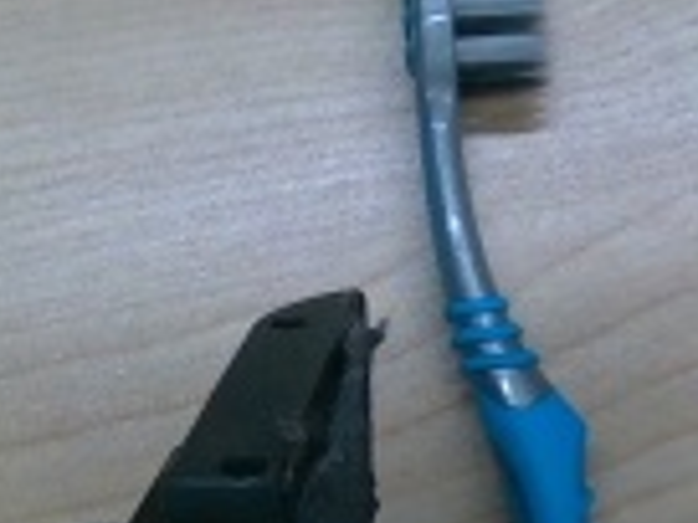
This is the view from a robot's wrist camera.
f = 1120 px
Input: Which one's nearer, the toothbrush at pixel [515, 407] or the surface at [243, 402]?
Output: the surface at [243, 402]
Input: Now find how far the toothbrush at pixel [515, 407] is from the surface at [490, 2].
Output: 2.0 inches
Input: Next, the distance between the surface at [243, 402] and the surface at [674, 397].
Output: 2.7 inches
